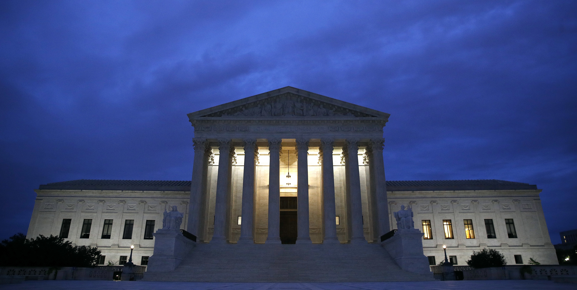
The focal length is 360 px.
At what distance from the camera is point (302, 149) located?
121 feet

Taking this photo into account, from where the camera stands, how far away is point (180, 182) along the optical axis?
165ft

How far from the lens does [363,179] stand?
146ft

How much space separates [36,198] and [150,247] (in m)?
16.0

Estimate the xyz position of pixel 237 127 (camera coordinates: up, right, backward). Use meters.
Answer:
(1.84, -5.37, -37.50)

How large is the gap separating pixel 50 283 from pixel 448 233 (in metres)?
40.9

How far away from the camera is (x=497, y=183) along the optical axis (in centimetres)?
4772

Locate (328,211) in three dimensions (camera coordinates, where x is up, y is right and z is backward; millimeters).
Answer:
(-6482, 3901, -35031)

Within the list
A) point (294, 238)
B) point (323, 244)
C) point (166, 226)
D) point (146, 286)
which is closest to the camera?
point (146, 286)

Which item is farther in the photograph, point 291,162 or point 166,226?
point 291,162

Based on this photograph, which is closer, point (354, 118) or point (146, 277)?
point (146, 277)

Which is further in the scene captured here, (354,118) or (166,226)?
(354,118)

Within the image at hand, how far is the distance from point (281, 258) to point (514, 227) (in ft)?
105

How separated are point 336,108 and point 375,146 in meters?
5.76

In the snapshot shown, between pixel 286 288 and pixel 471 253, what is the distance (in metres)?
36.7

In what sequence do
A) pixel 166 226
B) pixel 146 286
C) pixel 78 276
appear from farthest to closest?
1. pixel 166 226
2. pixel 78 276
3. pixel 146 286

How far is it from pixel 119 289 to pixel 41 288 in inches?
107

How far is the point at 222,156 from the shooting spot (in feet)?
120

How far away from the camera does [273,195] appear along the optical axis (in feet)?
116

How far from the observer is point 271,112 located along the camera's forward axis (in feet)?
125

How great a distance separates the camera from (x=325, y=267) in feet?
87.0

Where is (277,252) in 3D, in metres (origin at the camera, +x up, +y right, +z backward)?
(-8.98, -0.90, -29.94)

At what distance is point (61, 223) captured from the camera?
43.6m
